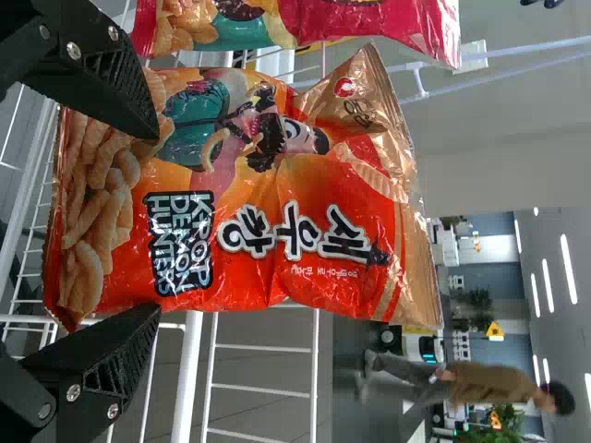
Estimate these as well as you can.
Question: I'd like the distance from the camera to point 446,145.
A. 636 mm
B. 1278 mm
C. 448 mm
D. 901 mm
Answer: B

Question: I'd like the distance from the camera to point 455,205.
A. 1232 mm
B. 2536 mm
C. 1768 mm
D. 859 mm
Answer: C

Question: I'd like the distance from the camera to point 278,244.
A. 246 mm
B. 148 mm
C. 408 mm
D. 677 mm
Answer: B

Question: I'd like the distance from the camera to point 439,60.
A. 250 mm
B. 166 mm
Answer: A

Question: I'd like the distance from the camera to point 541,116.
A. 1157 mm
B. 536 mm
Answer: A

